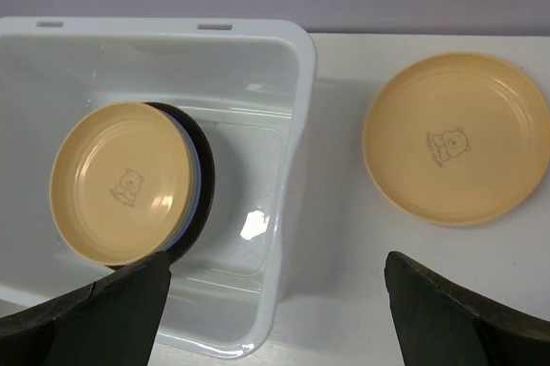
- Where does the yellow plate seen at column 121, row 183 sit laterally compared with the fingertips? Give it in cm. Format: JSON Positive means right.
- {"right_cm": -20.8}
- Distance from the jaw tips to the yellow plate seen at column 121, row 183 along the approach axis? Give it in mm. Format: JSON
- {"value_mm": 246}
